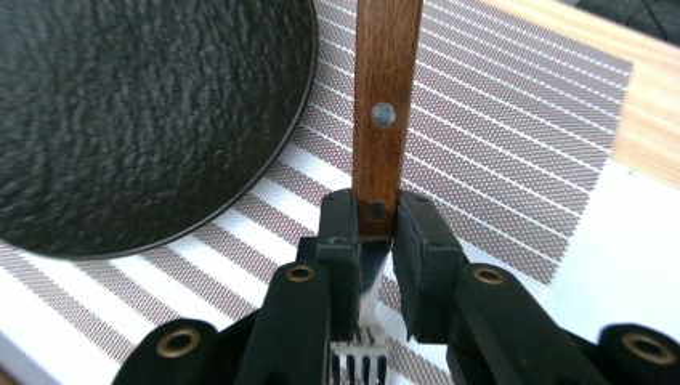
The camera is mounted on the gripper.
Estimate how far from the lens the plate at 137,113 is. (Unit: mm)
195
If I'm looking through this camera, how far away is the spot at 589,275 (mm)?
160
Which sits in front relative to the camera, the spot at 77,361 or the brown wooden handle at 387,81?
brown wooden handle at 387,81
